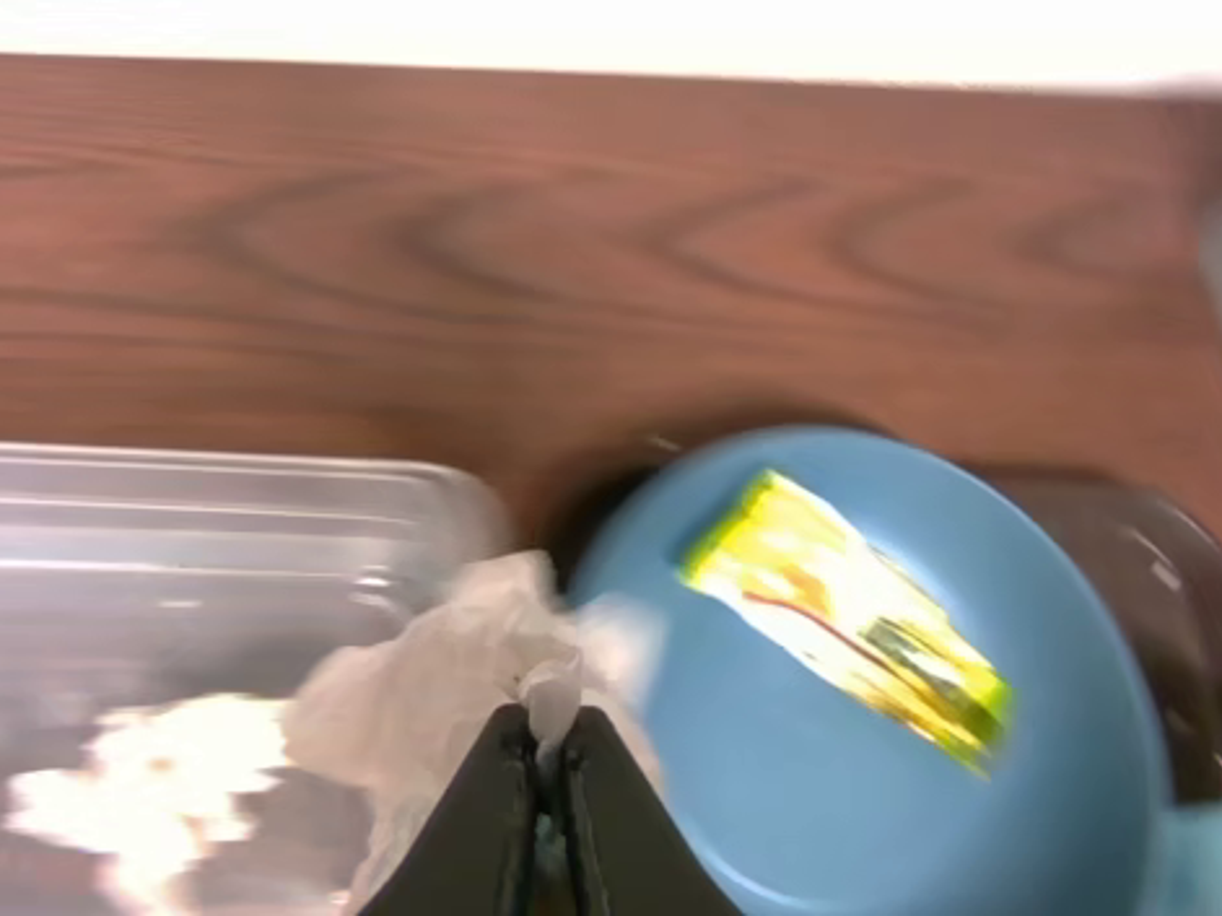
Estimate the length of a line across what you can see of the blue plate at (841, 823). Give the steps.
Actual size ~ 16.1 cm
Edge pixels: (660, 672), (1137, 672)
Size in the image = 1137 - 660 = 477 px
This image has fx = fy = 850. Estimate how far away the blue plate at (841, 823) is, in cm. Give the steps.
Depth = focal length * actual size / size in the image = 850 * 16.1 / 477 = 28.7 cm
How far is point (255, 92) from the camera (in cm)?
39.2
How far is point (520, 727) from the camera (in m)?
0.086
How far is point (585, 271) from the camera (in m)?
0.378
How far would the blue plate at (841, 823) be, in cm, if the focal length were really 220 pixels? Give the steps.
Depth = focal length * actual size / size in the image = 220 * 16.1 / 477 = 7.4 cm
